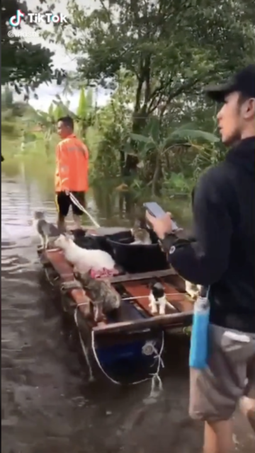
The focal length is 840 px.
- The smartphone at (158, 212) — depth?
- 2.54 m
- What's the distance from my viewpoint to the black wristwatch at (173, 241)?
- 2.47 m
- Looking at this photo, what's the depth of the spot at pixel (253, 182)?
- 2.43 m
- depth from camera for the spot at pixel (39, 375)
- 2.45 m
